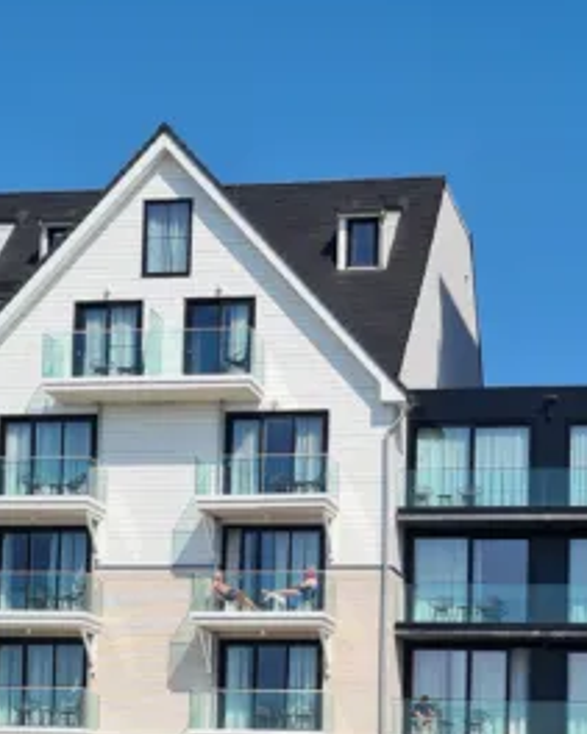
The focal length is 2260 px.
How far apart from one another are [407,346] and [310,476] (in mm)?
3671

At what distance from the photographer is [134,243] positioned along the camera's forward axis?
156 feet

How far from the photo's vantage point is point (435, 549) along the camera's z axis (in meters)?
46.1

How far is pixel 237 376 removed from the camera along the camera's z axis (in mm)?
45608

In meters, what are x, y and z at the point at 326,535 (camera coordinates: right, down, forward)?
(0.67, 3.38, 45.33)

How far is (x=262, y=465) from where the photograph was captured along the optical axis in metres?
45.9

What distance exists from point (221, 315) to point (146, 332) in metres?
1.59

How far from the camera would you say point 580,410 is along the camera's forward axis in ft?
150

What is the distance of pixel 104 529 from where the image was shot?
46.8 meters

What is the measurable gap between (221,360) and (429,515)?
5.34 metres

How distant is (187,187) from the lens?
47.5 metres

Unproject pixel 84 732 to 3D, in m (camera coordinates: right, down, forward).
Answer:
(-4.19, 7.34, 45.41)

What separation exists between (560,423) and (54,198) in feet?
48.1

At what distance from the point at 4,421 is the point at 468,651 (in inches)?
431

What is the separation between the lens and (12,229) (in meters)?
52.5

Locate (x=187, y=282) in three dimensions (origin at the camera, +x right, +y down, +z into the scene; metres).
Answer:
(-2.20, -1.77, 47.18)

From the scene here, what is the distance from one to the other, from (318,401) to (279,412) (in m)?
0.84

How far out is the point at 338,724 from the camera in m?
44.5
